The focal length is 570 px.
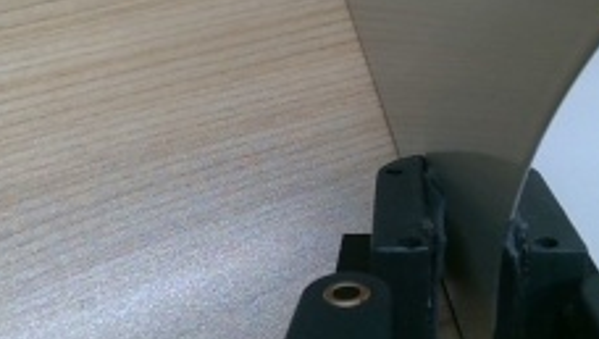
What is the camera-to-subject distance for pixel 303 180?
119 mm

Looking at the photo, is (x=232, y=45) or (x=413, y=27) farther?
(x=232, y=45)

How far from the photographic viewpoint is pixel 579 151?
123mm

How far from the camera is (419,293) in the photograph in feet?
0.23

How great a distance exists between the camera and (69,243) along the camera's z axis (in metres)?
0.11

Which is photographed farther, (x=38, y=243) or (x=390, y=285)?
(x=38, y=243)

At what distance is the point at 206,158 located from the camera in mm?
121

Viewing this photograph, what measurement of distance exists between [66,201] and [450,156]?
0.239ft

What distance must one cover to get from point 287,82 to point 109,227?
4.8cm

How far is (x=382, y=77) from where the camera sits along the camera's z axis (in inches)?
4.91

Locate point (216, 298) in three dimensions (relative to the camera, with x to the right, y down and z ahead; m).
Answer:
(-0.014, 0.023, 0.106)

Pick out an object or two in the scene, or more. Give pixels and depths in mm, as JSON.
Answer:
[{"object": "upright end plate", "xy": [471, 17], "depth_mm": 72}]

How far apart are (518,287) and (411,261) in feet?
0.05

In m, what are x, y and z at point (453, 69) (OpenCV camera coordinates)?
(0.022, -0.014, 0.079)

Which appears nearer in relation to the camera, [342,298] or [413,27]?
[342,298]

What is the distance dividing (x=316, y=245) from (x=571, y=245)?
0.176 feet

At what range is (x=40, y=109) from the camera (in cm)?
12.6

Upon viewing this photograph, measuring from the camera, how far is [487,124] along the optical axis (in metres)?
0.07
